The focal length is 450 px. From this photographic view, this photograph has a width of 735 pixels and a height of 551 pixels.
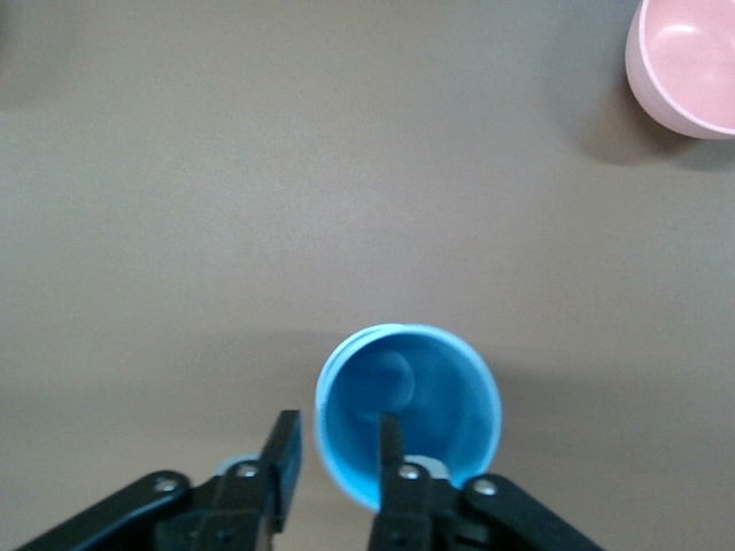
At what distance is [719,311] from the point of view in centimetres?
33.9

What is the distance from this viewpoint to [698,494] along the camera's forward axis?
34.0cm

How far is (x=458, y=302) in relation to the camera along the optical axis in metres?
0.34

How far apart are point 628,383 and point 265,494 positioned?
1.058 feet

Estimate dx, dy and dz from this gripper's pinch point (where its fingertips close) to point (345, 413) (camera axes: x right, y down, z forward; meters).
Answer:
(-0.005, 0.025, 0.112)

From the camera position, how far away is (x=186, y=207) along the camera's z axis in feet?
1.13

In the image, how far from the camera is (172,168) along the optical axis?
1.130ft

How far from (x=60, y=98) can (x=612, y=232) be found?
0.44m

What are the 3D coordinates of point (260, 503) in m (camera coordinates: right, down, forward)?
(-0.026, 0.054, 0.105)

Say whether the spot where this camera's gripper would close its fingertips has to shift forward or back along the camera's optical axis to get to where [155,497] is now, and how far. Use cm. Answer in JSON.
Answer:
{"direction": "back", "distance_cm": 5.9}

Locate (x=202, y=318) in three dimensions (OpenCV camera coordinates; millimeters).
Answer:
(-130, 32, 344)

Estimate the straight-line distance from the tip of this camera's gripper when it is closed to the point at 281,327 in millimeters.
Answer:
190

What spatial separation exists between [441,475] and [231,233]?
247mm

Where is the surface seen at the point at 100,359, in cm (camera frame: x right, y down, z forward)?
(-21.1, 6.5, 34.5)

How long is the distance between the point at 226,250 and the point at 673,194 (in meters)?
0.35

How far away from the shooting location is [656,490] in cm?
34.0

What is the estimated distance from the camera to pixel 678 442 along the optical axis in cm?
34.0

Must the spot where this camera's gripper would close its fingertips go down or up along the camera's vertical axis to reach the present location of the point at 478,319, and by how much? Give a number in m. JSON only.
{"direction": "up", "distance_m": 0.027}

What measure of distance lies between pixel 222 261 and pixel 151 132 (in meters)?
0.12

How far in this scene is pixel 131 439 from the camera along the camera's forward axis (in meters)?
0.34

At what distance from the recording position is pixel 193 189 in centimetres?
34.4

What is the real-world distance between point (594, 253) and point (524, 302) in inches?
2.60
